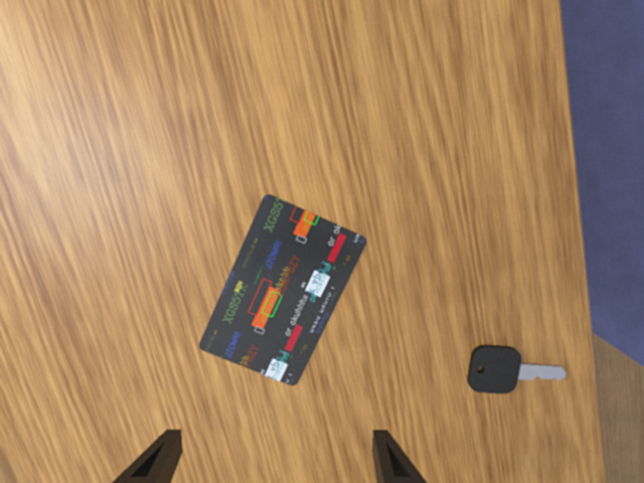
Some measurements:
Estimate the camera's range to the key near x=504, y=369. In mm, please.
About 235 millimeters
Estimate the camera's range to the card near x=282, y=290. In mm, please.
About 224 millimeters
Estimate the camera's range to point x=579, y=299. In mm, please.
About 232 millimeters
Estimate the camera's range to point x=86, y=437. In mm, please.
About 239 millimeters
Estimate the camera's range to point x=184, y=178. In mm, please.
About 212 millimeters
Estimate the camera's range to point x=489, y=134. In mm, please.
About 212 millimeters
